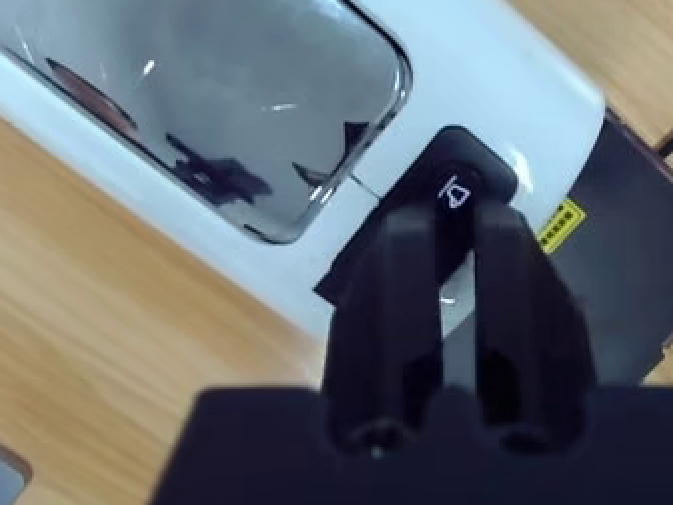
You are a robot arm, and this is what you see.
So how far away from us is the point at (248, 48) in this picture in m? 0.118m
I'm trying to figure out how much farther back the point at (146, 436) is than the brew button located at (464, 184). Any idea in m? 0.289m
For this image, determine the depth of the point at (280, 182). Answer in m. 0.124m
please estimate depth for the point at (32, 252)
Answer in m. 0.384m
